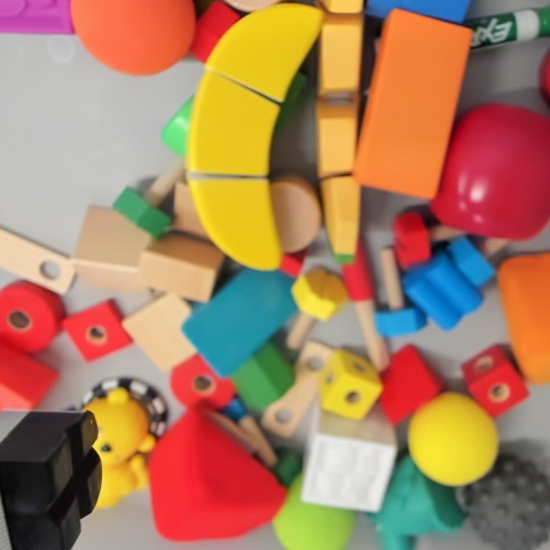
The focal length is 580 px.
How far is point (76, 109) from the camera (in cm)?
36.1
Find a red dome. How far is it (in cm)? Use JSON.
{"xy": [501, 170], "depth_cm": 31.0}
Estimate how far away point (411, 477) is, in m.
0.417
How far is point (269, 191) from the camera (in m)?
0.315
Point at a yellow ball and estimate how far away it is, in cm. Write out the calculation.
Location: (452, 438)
Endpoints: (420, 408), (485, 473)
Size in pixels = sqrt((485 - 420)**2 + (473 - 408)**2) = 92 px
Physical size ~ 6.2 cm
Distance = focal length * physical size / size in pixels = 580 * 6.2 / 92 = 39.1 cm
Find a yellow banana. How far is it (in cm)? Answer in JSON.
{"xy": [241, 138], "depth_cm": 30.2}
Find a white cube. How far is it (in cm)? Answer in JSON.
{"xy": [348, 462], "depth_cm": 39.2}
